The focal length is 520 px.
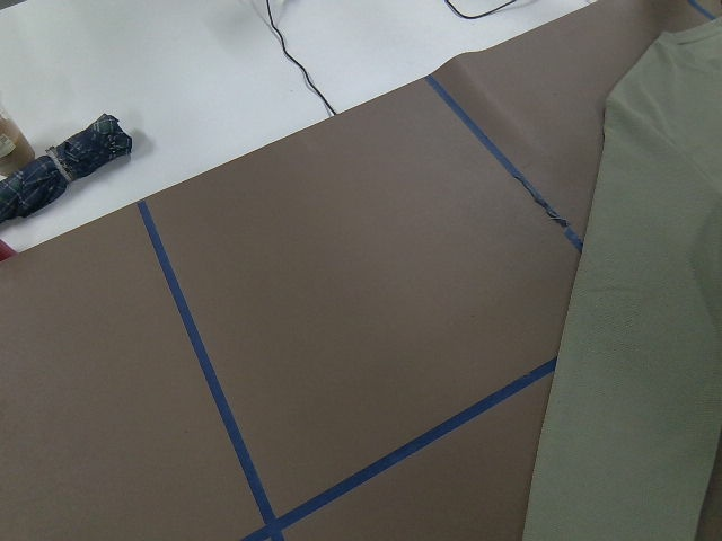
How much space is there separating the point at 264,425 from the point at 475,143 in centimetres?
40.4

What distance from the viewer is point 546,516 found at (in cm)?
43.7

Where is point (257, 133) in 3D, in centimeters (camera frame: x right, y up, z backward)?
(-15.9, 21.5, -80.5)

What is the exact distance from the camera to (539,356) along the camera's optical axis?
504 mm

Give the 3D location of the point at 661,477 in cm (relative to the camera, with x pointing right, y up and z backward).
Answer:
(25.6, -17.4, -44.6)

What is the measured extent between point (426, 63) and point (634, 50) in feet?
1.009

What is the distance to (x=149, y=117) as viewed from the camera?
83.3cm

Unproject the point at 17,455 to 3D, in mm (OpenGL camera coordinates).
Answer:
(-321, -170, -486)

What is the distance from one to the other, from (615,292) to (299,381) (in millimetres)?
329

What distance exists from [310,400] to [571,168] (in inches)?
15.58

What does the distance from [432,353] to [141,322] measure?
30.1cm

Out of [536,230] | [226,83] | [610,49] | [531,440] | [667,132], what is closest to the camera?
[531,440]

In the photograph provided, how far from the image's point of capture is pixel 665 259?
0.545m

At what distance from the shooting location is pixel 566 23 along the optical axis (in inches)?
28.77

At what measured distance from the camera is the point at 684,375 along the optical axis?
487 millimetres

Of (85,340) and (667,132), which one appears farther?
(667,132)

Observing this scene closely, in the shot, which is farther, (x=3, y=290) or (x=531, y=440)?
(x=3, y=290)

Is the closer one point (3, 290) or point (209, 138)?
point (3, 290)

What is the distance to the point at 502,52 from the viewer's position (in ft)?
2.326

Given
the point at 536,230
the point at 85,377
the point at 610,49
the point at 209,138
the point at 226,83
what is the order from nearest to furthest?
the point at 85,377 → the point at 536,230 → the point at 610,49 → the point at 209,138 → the point at 226,83

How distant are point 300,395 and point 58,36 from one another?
859mm

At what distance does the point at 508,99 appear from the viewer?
0.667 meters

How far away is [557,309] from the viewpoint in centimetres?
52.7
